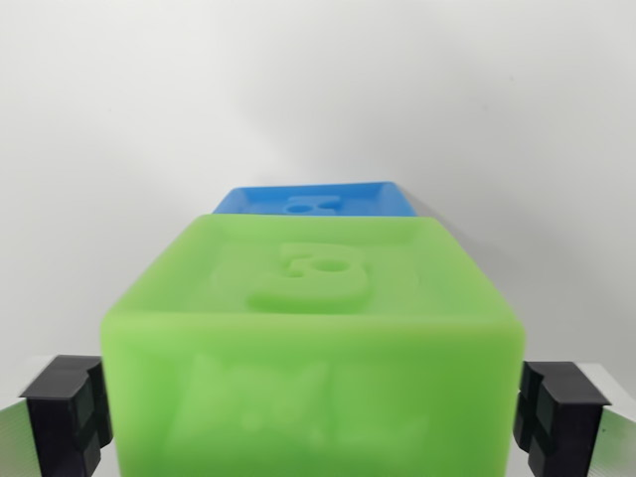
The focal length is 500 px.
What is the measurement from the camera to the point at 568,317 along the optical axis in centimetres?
17.7

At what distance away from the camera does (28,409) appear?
0.286ft

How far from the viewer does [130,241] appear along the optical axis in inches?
6.66

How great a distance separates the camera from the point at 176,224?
0.549ft

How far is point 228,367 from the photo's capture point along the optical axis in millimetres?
66

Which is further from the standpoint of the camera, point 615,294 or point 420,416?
point 615,294

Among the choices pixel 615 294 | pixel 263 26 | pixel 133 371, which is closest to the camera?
pixel 133 371

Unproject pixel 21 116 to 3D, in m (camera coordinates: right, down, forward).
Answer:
(-0.095, -0.038, 0.158)

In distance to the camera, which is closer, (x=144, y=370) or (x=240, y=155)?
(x=144, y=370)

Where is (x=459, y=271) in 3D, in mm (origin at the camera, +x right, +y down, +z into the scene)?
(22, 5, 83)

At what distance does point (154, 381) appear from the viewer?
66mm

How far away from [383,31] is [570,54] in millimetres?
57

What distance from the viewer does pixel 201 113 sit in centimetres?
15.8

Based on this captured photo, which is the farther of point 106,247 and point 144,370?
point 106,247

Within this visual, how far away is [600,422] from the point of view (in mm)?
90

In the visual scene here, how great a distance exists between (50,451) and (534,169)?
0.491ft

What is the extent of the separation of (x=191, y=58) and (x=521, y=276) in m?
0.129

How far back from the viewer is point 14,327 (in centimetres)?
17.7

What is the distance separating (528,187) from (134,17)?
133mm

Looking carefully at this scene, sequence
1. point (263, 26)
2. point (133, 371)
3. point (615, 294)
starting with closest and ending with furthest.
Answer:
point (133, 371) < point (263, 26) < point (615, 294)

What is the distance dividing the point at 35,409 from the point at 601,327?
17.3cm

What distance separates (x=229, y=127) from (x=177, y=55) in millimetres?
26

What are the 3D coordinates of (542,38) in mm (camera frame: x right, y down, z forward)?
(65, -61, 152)
